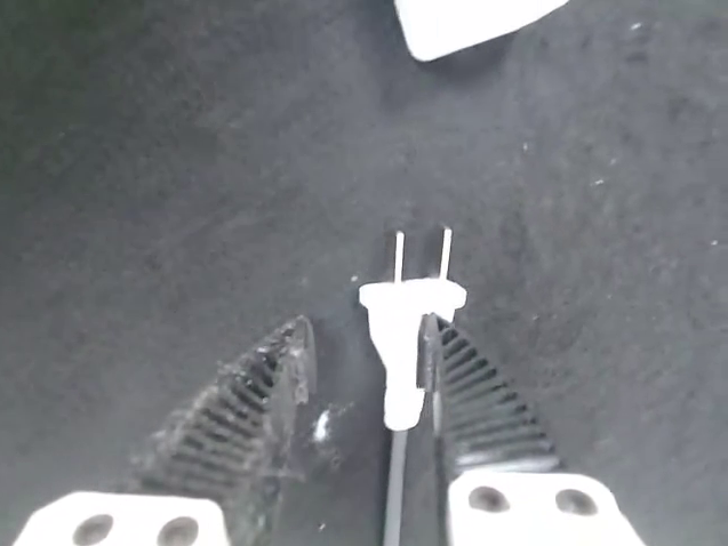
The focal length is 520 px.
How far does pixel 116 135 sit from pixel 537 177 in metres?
0.10

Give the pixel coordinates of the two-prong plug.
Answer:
[412, 323]

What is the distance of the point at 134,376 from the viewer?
0.379ft

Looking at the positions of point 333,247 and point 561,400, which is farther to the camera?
point 561,400

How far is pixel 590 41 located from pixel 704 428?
122mm

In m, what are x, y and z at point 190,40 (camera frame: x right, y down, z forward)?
(-0.035, -0.046, 0.103)

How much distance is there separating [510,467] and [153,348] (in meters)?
0.08

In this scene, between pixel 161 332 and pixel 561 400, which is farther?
pixel 561 400

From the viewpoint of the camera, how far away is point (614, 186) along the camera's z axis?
0.441 ft

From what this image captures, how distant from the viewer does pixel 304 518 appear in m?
0.14

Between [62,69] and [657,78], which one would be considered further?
[657,78]

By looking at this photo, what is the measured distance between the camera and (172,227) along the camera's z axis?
11.0 cm

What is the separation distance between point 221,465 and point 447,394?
42 millimetres

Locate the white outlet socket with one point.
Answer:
(465, 21)

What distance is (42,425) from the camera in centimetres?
11.4

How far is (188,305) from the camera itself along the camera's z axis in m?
0.12

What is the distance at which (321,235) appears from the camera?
11.9 cm

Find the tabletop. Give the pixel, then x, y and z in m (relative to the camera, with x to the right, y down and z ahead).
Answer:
(169, 170), at (-0.040, -0.021, 0.107)

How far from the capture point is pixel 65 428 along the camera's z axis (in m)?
0.12

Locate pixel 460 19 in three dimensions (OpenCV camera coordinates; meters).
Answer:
(0.019, -0.049, 0.101)
